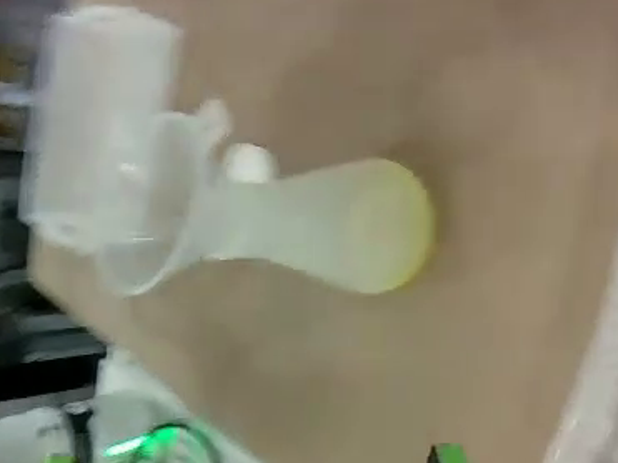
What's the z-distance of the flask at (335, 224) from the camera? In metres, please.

0.383

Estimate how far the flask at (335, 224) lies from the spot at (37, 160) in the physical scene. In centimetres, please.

55.7

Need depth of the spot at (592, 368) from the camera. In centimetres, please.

36.4

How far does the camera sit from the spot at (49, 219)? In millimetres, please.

778

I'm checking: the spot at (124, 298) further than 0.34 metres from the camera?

yes

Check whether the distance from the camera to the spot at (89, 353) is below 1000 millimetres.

no

